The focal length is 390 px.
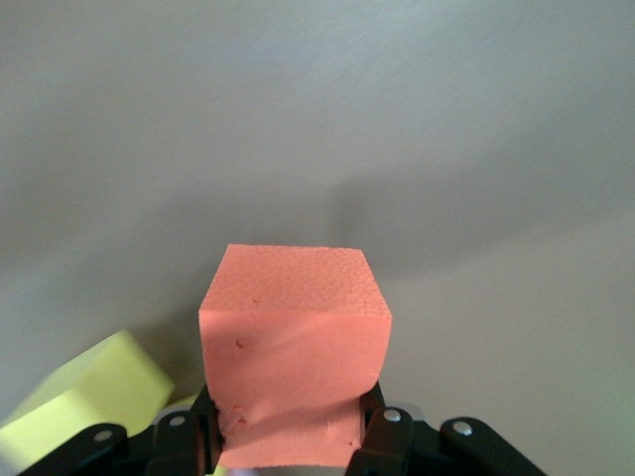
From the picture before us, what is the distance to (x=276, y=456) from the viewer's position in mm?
136

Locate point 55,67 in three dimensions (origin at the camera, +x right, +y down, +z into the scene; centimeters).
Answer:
(-15.3, -10.0, 22.1)

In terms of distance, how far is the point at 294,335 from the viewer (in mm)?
118

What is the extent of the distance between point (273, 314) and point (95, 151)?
189 millimetres

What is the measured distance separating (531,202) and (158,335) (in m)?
0.273

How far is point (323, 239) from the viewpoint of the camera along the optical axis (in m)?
0.256

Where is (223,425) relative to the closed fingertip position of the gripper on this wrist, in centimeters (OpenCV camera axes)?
(-2.2, 0.4, -3.3)

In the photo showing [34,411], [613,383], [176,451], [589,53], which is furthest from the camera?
[613,383]

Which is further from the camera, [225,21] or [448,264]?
[448,264]

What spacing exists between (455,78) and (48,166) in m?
0.256

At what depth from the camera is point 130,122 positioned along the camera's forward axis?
0.757 ft

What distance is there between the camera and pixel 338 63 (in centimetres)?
22.4

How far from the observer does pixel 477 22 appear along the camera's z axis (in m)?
0.219

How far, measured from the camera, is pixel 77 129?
0.758 feet

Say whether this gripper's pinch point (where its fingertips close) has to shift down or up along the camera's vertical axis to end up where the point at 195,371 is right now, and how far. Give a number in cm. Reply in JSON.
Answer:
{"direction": "down", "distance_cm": 3.8}

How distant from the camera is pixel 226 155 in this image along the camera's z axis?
0.238 m

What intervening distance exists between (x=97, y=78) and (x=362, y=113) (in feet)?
0.517

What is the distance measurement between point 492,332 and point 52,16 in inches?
13.57

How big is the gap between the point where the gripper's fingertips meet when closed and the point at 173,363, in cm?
15.6

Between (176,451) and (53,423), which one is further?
(53,423)

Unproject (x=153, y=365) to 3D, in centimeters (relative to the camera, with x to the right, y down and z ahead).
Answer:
(-12.3, 9.3, 28.2)

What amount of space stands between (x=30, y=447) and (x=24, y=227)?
0.132m

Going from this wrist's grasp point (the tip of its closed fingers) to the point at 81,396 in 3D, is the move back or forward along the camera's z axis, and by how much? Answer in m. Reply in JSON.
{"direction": "forward", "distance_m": 0.039}

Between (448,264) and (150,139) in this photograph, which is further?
(448,264)

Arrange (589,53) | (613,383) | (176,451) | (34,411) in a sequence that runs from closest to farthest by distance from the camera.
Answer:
(176,451), (34,411), (589,53), (613,383)

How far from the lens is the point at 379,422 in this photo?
0.363 feet

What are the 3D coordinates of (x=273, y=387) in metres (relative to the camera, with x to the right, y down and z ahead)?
(-0.015, 0.048, 0.126)
